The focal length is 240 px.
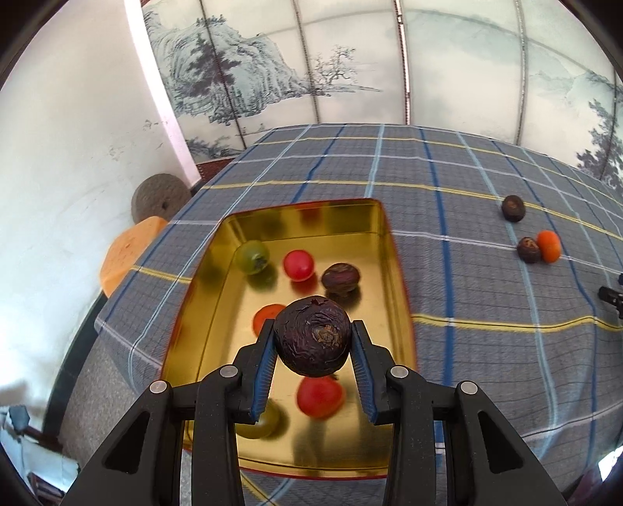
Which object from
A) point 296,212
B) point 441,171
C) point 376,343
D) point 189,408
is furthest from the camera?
point 441,171

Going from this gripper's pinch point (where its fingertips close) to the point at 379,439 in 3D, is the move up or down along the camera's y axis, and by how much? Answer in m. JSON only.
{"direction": "down", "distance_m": 0.089}

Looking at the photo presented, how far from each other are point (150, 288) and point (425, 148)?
0.547 meters

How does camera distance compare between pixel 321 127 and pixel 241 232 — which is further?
pixel 321 127

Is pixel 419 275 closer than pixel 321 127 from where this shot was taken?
Yes

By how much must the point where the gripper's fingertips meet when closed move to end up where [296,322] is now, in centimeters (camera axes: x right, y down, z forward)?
(-0.7, -0.9, -2.8)

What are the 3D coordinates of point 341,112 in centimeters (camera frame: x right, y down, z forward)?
(13.3, -69.9, 94.4)

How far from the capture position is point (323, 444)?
0.136m

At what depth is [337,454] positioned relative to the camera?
12.9 centimetres

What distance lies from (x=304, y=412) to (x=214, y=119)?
1.555 m

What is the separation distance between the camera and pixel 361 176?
0.357m

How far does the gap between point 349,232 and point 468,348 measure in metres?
0.173

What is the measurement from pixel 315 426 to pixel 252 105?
1.398 m

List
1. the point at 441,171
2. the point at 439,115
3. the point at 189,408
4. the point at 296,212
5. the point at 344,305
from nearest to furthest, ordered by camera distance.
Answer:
1. the point at 189,408
2. the point at 344,305
3. the point at 296,212
4. the point at 441,171
5. the point at 439,115

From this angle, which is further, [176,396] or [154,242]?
[154,242]

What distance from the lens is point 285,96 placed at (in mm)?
1001

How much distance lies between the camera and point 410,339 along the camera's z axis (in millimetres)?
137

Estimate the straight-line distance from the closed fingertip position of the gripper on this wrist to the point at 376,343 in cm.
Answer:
7.9

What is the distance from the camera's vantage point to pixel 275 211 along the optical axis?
25.0 centimetres

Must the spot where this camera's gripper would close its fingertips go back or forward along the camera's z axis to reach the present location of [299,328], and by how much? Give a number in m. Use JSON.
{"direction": "back", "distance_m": 0.031}

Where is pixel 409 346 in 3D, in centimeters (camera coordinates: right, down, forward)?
(6.2, 5.2, 13.8)

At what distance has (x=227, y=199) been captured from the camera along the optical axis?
384mm

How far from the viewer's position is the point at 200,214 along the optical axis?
1.210 feet

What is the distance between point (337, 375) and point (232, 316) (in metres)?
0.116

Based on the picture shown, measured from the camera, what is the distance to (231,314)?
22.4 cm

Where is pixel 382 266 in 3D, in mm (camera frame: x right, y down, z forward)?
(69, 3, 231)

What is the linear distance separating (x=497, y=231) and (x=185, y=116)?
5.611 ft
